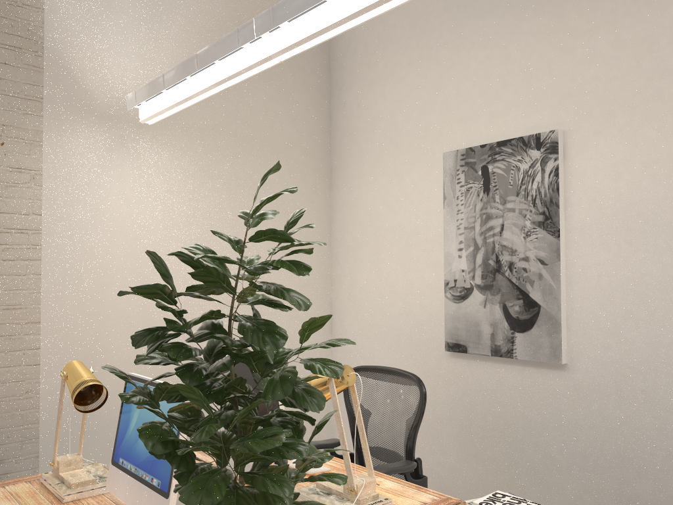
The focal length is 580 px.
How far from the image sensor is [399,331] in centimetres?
379

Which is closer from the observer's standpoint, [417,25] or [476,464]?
[476,464]

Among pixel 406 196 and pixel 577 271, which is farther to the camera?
pixel 406 196

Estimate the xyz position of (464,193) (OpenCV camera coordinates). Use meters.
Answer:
(0.74, -0.39, 3.37)

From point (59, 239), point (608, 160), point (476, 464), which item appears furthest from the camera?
point (476, 464)

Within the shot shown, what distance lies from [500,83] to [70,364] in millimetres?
2597

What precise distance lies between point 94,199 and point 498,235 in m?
2.22

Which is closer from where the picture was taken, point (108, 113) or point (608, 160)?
point (608, 160)

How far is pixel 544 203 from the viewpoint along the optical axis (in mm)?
2994

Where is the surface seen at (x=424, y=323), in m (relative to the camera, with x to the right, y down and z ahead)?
(0.55, 0.39, 3.64)

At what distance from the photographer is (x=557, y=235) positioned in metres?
2.94

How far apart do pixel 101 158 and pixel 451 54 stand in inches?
83.6

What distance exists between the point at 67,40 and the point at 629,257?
3065 mm

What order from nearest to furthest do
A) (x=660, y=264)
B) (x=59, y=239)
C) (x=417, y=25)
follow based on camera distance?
1. (x=660, y=264)
2. (x=59, y=239)
3. (x=417, y=25)

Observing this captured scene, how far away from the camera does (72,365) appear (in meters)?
2.30

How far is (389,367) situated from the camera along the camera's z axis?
310 centimetres

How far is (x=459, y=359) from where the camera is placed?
3435mm

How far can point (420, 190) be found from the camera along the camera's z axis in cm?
368

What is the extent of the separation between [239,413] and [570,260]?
2.38m

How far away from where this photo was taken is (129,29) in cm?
334

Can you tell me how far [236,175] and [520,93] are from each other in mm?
1798

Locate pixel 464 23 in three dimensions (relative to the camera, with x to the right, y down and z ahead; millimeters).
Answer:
(760, -1408, 3448)

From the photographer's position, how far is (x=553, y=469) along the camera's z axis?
298cm
